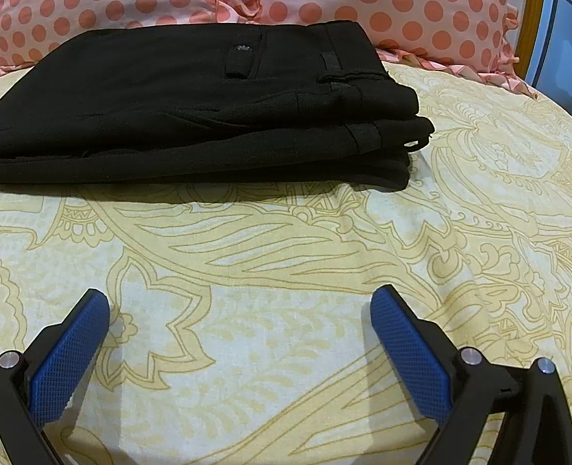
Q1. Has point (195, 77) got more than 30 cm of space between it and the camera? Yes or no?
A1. no

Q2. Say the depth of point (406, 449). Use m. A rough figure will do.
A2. 0.08 m

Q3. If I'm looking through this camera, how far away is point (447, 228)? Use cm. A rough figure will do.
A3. 14 cm

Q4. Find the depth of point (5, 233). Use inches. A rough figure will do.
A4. 5 in

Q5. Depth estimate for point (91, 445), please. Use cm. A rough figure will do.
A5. 7 cm

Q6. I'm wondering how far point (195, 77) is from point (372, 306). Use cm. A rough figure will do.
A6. 18 cm

